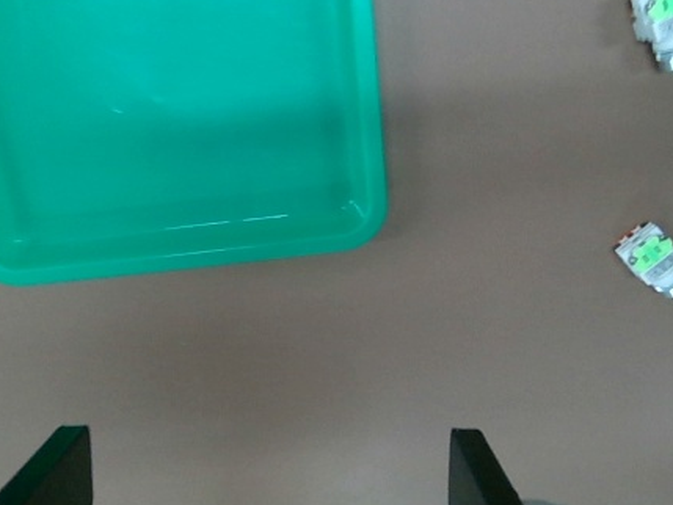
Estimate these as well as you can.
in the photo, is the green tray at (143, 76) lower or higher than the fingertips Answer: higher
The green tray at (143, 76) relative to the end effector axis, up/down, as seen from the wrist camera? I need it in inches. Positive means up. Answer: 5.5
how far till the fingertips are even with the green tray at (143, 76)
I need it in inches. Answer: 12.2
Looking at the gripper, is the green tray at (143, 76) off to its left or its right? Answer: left
